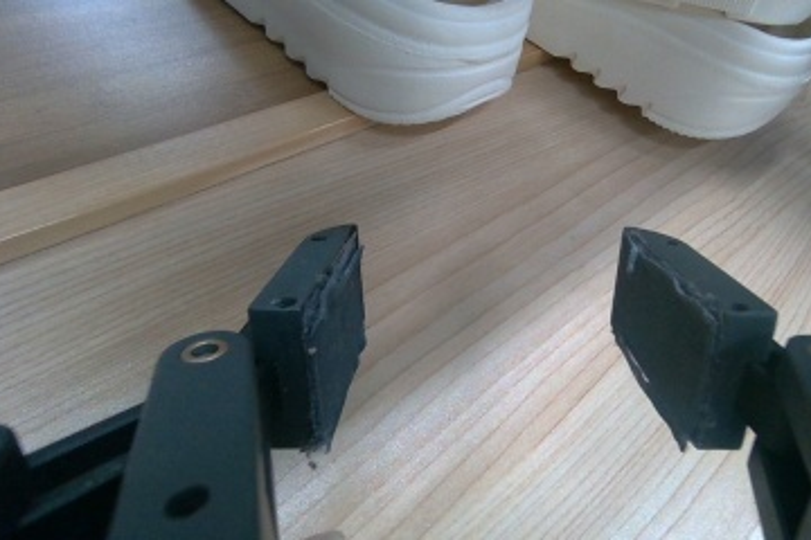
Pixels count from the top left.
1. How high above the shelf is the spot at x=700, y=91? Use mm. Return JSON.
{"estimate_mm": 32}
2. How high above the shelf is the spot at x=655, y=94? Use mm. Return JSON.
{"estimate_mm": 18}
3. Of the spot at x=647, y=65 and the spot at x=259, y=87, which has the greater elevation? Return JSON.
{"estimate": "spot at x=647, y=65"}
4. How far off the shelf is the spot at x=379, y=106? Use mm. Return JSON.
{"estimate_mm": 19}
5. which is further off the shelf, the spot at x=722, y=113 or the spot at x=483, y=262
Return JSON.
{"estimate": "spot at x=722, y=113"}
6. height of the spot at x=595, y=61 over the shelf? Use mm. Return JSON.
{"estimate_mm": 16}
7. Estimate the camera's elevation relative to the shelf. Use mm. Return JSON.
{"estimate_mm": 152}
